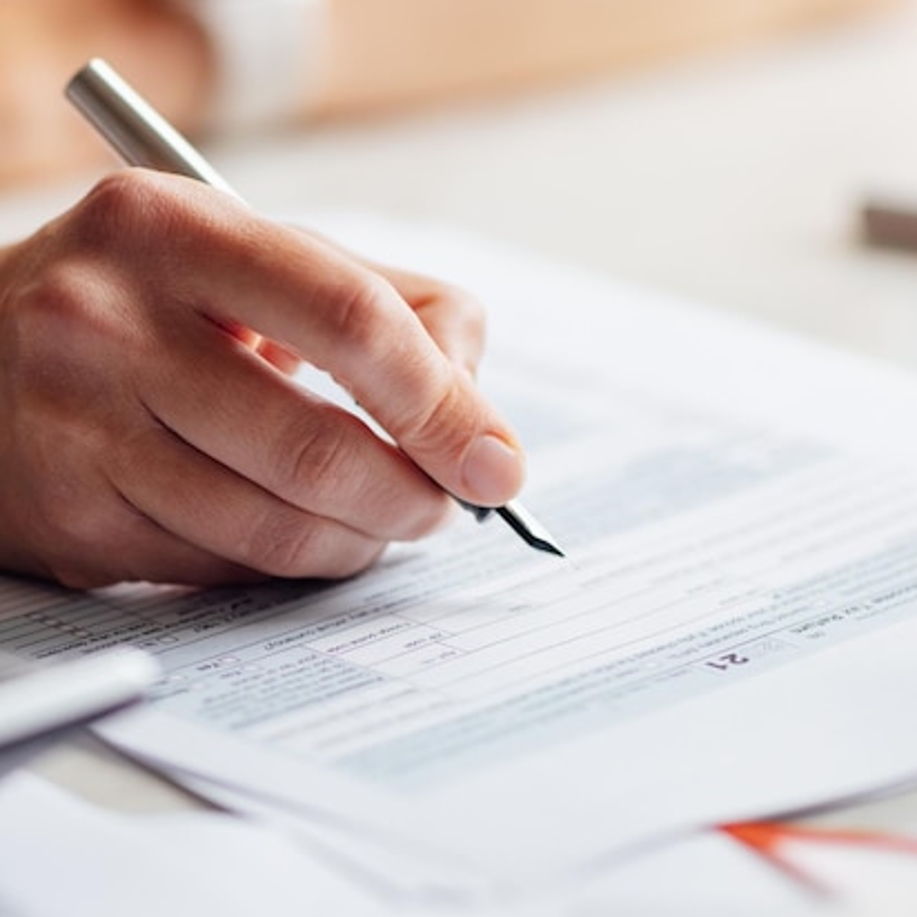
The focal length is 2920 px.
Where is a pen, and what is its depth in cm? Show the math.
Location: (185, 161)
Edge pixels: (79, 72), (550, 553)
Size in pixels = √((550 - 79)² + (553 - 72)²) = 673 px
Real size ≈ 12.7 cm
Depth = focal length × real size / size in pixels = 2920 × 12.7 / 673 = 55.1 cm
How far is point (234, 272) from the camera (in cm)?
48.9
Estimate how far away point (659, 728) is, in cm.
45.1
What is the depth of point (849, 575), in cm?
50.8
